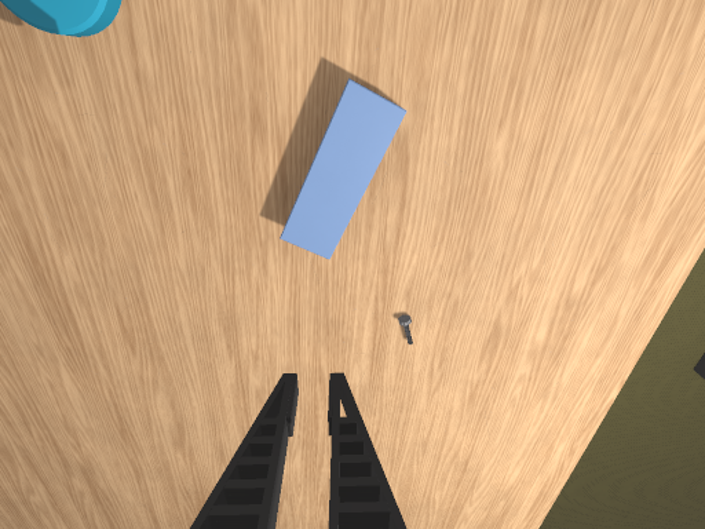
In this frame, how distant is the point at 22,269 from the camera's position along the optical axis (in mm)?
373

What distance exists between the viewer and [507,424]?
498 millimetres

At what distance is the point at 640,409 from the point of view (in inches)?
61.29

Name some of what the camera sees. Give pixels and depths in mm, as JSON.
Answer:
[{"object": "block", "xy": [342, 168], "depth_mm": 295}, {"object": "bolt", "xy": [404, 323], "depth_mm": 394}]

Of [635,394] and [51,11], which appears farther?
[635,394]

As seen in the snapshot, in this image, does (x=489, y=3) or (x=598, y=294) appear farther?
(x=598, y=294)

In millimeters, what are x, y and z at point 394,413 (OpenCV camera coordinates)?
(57, 203, 485)

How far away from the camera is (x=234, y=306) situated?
398 millimetres

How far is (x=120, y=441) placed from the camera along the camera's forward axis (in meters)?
0.505

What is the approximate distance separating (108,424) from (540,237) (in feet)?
1.948

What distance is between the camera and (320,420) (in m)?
0.490

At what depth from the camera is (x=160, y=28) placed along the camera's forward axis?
27.5cm

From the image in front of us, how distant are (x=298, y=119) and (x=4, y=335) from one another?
0.425 metres

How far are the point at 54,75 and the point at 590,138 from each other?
1.492 feet

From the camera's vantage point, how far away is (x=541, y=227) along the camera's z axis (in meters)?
0.358

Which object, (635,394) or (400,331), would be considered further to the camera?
(635,394)

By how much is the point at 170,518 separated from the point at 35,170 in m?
0.583

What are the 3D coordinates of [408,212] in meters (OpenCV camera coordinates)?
(0.054, -0.050, 0.348)
